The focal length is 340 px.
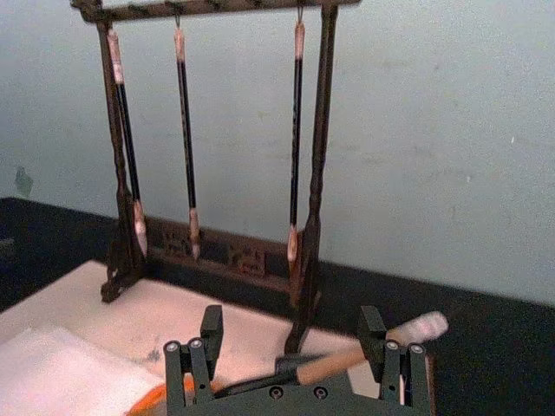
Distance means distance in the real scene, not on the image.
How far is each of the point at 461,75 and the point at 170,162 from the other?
0.456 meters

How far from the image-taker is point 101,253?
56.6 cm

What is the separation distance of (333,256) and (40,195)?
0.686m

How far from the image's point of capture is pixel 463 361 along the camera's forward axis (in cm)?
35.4

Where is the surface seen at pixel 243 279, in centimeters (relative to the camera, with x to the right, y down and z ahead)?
(-3.8, 8.4, 40.4)

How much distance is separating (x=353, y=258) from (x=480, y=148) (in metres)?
0.231

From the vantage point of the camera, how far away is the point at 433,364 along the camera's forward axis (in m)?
0.352

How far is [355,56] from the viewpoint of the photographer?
16.72 inches

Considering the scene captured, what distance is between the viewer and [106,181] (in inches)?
26.78

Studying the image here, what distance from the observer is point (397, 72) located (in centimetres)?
41.3

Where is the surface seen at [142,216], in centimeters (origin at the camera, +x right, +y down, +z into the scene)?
(-16.7, 1.0, 42.7)

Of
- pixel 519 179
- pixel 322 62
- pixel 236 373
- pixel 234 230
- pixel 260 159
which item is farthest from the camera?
pixel 234 230

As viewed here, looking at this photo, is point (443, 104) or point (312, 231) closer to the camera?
point (312, 231)

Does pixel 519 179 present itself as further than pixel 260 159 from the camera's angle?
No

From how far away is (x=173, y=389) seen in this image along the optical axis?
12.0 centimetres

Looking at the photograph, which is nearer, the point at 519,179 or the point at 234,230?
the point at 519,179

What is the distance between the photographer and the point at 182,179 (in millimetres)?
602

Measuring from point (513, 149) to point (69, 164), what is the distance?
0.770 metres

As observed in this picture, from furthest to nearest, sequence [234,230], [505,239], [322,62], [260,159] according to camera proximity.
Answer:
[234,230]
[260,159]
[505,239]
[322,62]

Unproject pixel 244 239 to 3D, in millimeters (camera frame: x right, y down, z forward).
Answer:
(-35, 35, 387)

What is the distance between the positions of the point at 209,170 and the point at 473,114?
389 millimetres

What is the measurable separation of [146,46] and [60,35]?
0.620 feet

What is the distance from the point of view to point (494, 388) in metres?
0.324
